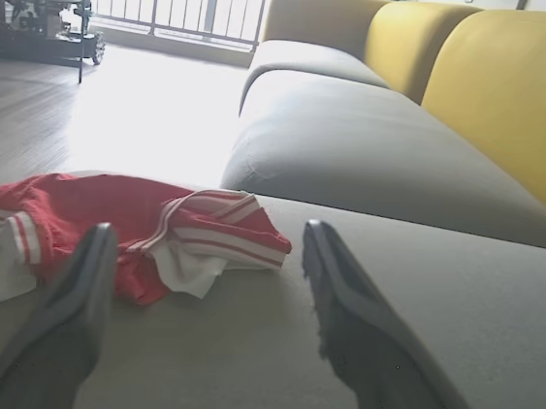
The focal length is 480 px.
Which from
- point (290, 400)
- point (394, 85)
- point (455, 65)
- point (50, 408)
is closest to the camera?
point (50, 408)

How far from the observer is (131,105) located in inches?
89.26

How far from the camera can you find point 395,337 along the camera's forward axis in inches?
3.00

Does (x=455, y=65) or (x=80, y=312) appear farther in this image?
(x=455, y=65)

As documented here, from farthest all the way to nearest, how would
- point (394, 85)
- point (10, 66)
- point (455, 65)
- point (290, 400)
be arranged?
point (10, 66) > point (394, 85) > point (455, 65) > point (290, 400)

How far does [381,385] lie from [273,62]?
198.7cm

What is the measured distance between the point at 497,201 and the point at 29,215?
0.737 meters

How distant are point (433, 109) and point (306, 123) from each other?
82.0cm

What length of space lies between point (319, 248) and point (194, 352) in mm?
246

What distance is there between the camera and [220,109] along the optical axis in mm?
2537

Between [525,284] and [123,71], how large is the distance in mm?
2881

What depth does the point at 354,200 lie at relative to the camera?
2.560 feet

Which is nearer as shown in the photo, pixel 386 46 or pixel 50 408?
pixel 50 408

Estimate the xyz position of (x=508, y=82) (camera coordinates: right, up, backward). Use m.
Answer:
(0.562, 0.293, -1.208)

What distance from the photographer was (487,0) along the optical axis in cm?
218.4

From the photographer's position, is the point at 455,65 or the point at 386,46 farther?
the point at 386,46

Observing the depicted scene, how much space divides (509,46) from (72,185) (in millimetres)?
1219

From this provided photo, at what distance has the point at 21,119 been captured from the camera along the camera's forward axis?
5.789ft

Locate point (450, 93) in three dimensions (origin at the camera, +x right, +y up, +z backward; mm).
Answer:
(543, 344, -1539)

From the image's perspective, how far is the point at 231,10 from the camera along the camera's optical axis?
3.958m

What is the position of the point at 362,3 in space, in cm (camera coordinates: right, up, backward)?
(51.8, 118.1, -284.0)

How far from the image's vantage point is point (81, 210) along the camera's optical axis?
39.6 cm

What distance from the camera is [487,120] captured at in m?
1.275
